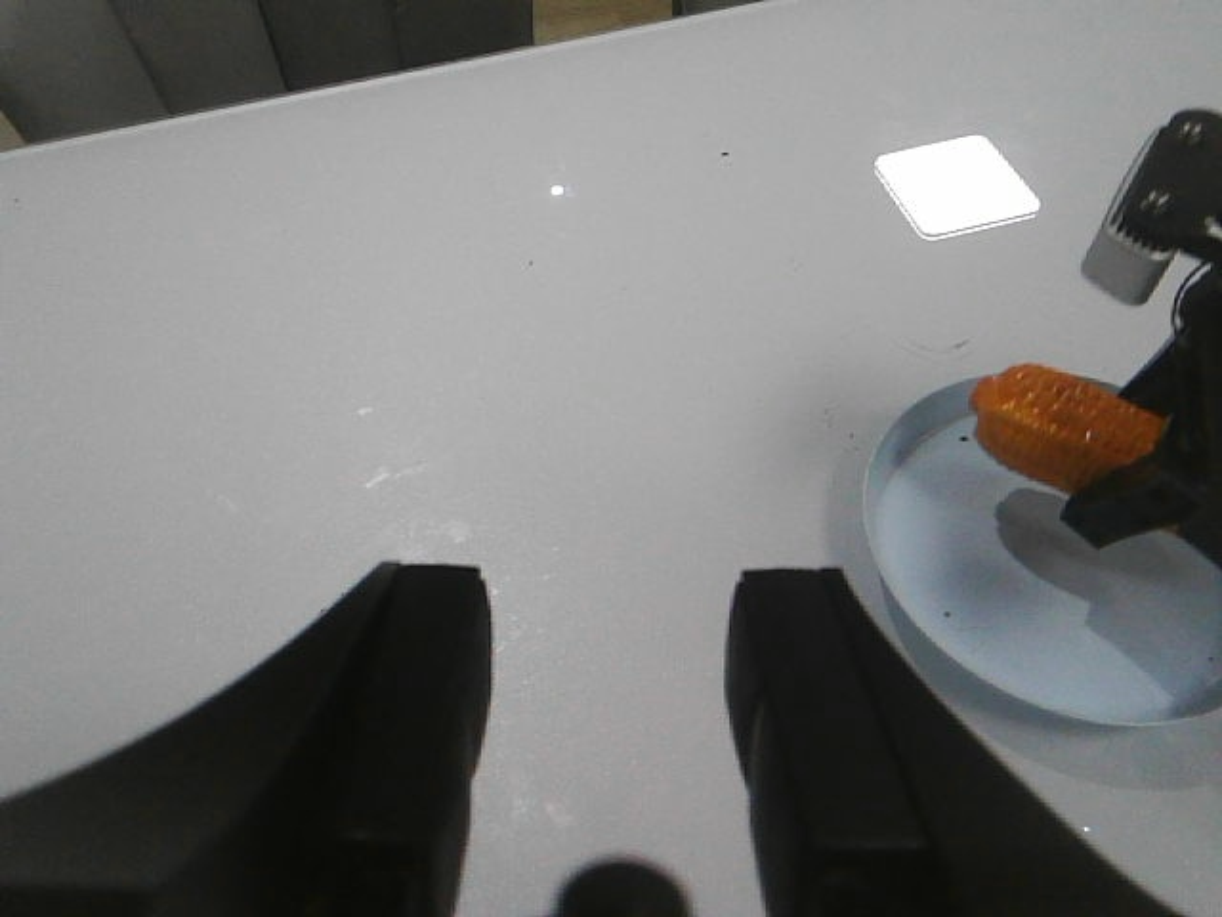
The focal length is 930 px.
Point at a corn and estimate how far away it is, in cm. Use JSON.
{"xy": [1051, 425], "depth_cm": 36.7}
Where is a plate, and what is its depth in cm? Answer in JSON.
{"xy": [1104, 635], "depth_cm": 41.2}
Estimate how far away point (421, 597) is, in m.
0.11
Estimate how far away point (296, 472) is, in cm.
49.9
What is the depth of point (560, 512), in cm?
47.2
